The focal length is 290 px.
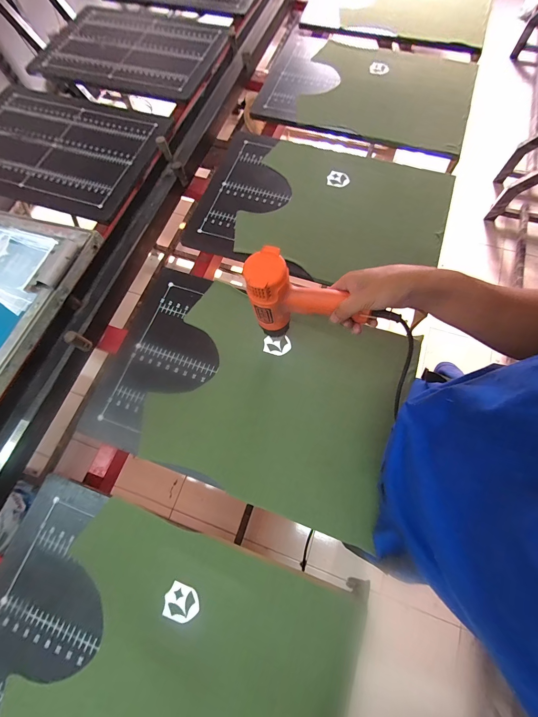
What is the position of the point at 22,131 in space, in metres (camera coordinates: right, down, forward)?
(-0.697, -0.640, 0.826)

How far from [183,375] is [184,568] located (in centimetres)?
33.0

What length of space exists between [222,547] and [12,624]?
34.0 cm

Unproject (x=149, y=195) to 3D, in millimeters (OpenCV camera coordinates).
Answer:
(-303, -413, 740)

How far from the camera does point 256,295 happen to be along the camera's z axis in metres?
0.418

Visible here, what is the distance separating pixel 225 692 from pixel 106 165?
1151 mm

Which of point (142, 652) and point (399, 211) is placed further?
point (399, 211)

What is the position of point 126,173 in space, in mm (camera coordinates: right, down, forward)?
(-379, -491, 775)

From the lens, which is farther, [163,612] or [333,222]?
[333,222]

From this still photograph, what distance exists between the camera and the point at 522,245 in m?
1.373

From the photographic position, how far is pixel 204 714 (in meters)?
0.442

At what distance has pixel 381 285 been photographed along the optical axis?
1.202 feet

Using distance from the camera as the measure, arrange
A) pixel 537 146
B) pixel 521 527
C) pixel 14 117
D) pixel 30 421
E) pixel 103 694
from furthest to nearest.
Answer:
pixel 537 146, pixel 14 117, pixel 30 421, pixel 103 694, pixel 521 527

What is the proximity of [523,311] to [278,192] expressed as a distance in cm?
60.5

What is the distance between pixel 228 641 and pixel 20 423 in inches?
21.51

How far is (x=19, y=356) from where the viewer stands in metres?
0.534

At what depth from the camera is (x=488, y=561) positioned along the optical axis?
24.7 cm

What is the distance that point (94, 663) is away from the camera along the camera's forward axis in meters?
0.445

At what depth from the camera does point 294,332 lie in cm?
61.4

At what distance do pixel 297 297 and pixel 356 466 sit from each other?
328mm

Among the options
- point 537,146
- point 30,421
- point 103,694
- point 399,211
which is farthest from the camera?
point 537,146

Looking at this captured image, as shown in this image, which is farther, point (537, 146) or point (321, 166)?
point (537, 146)

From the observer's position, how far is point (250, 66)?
0.862 m
